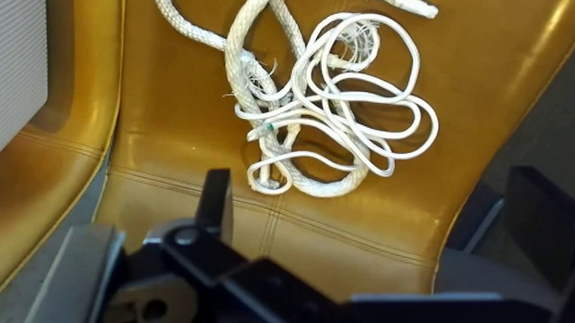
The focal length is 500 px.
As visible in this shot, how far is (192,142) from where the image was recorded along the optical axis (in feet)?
1.970

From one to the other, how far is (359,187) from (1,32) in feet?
1.334

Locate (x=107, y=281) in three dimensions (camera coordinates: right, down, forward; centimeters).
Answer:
(-3.5, 2.4, 9.9)

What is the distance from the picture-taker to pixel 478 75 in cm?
50.6

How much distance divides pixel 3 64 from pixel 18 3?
0.059 metres

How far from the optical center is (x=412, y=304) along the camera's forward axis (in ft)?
0.321

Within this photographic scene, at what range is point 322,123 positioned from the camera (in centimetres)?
54.8

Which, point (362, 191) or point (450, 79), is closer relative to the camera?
point (450, 79)

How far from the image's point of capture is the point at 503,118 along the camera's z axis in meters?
0.524

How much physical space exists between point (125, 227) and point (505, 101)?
43.4cm

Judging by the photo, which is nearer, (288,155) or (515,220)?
(515,220)

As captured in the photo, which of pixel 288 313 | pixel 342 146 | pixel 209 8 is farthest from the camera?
pixel 342 146

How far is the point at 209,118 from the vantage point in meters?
0.579

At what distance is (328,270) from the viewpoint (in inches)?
24.11

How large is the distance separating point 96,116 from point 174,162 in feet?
0.347

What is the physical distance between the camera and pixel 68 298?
0.094 m

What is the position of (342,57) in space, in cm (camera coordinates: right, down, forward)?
(5.7, -10.8, 51.4)

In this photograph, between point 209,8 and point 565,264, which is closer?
point 565,264

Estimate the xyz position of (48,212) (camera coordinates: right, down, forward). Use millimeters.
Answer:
(-256, 54, 537)

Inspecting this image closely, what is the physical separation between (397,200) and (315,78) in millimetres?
184

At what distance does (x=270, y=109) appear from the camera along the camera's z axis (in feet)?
1.802

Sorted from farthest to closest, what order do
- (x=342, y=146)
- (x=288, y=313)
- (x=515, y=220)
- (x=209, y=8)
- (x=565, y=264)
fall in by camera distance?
(x=342, y=146) > (x=209, y=8) > (x=515, y=220) > (x=565, y=264) > (x=288, y=313)

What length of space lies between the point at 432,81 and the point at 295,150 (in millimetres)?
172
